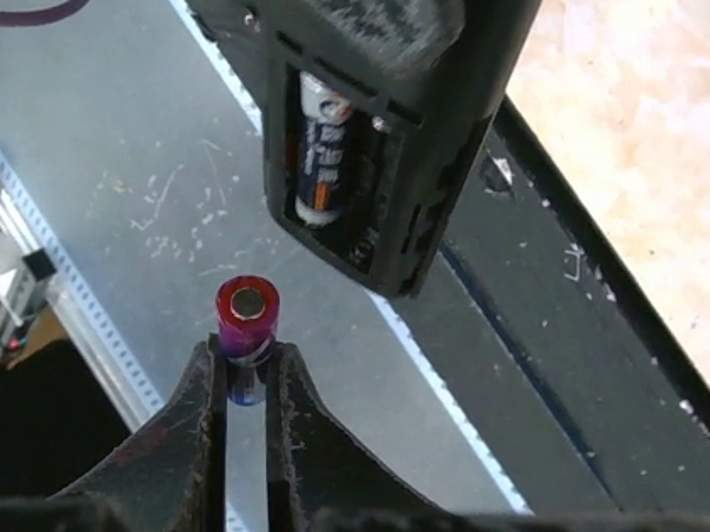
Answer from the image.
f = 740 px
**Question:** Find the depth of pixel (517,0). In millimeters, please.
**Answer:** 77

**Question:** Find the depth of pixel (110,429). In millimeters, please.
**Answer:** 859

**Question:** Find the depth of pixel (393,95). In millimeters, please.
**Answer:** 96

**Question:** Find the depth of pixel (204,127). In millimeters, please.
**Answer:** 437

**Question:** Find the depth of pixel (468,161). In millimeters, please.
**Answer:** 109

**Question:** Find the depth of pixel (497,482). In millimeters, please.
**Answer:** 410

